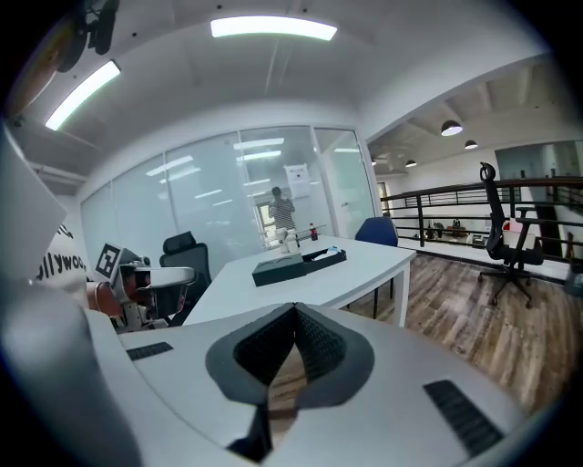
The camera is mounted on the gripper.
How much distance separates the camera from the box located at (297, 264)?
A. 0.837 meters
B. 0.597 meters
B
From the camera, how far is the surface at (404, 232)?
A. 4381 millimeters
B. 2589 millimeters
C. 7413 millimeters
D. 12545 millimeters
B
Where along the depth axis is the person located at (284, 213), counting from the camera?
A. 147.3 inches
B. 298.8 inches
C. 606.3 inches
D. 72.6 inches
D
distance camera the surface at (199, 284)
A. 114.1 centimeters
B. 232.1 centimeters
A
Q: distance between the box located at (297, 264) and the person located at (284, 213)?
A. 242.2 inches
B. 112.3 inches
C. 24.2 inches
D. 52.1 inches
D
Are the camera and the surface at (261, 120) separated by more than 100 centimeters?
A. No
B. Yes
B
